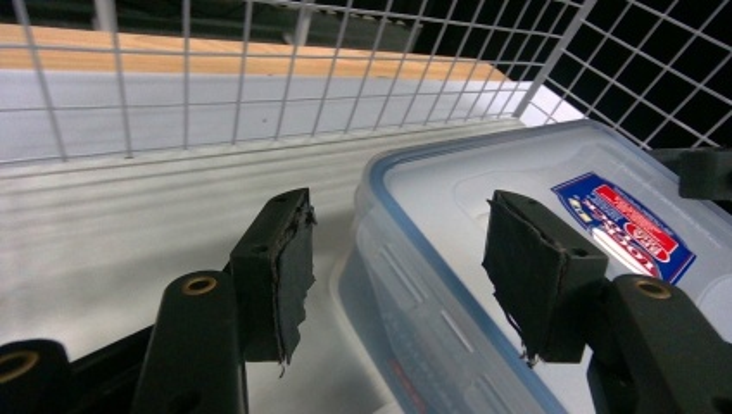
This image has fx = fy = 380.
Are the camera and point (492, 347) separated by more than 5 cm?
yes

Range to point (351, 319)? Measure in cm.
16 cm

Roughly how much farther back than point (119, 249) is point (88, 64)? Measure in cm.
9 cm

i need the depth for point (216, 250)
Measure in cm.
16 cm

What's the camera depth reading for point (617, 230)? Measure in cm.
16 cm

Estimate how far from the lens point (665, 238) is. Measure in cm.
16 cm

